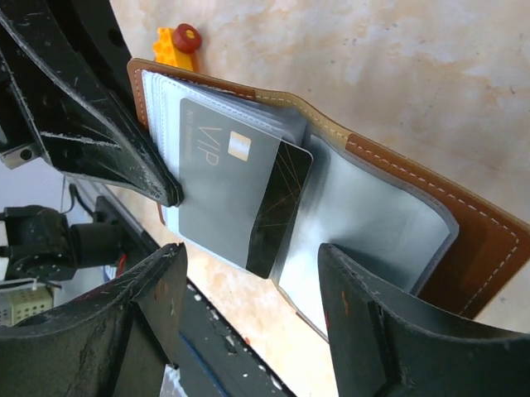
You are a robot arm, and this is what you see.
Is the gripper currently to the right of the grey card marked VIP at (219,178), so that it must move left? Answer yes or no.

Yes

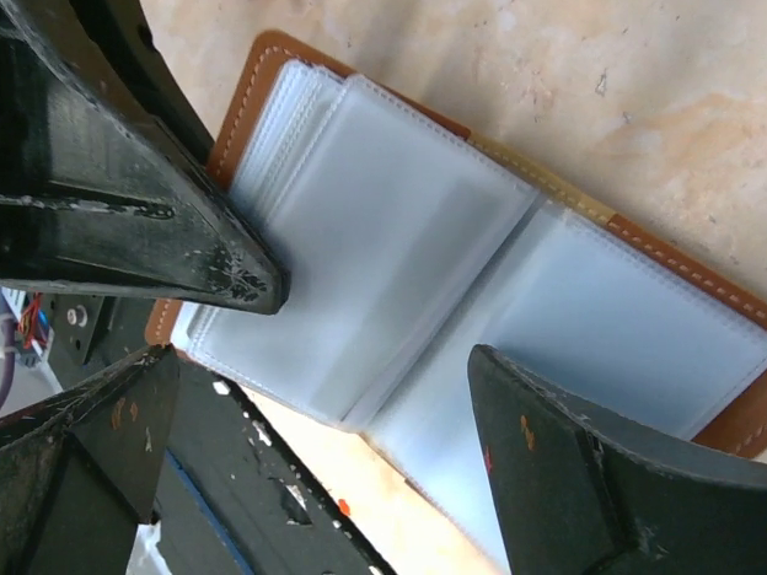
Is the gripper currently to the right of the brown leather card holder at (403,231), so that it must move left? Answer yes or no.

No

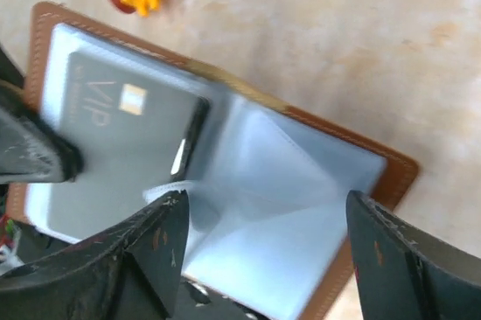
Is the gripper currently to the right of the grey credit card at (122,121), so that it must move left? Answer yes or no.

Yes

